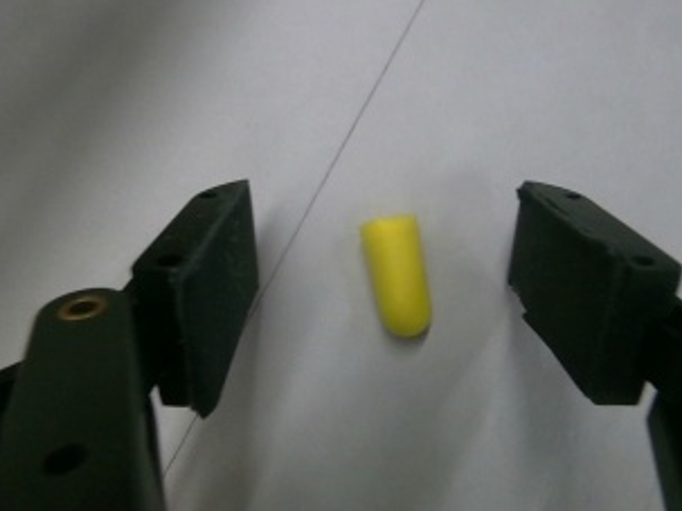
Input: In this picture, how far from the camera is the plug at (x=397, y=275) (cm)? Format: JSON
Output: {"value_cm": 9.8}
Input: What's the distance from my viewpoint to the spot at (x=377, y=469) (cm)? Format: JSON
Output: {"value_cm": 10.0}
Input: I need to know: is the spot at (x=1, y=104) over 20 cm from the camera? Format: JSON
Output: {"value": false}
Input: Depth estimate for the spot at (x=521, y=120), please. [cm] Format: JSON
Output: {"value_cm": 11.9}
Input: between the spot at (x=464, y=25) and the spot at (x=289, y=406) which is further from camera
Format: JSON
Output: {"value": "spot at (x=464, y=25)"}
